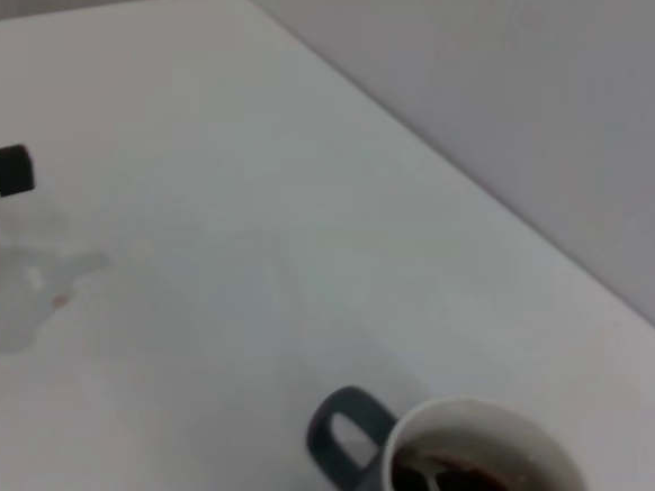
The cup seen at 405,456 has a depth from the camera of 0.271 m.
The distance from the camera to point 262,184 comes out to 0.477 m.
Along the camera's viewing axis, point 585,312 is 0.435 m out.
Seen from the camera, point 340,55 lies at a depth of 0.601 m.
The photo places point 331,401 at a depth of 0.352 m.
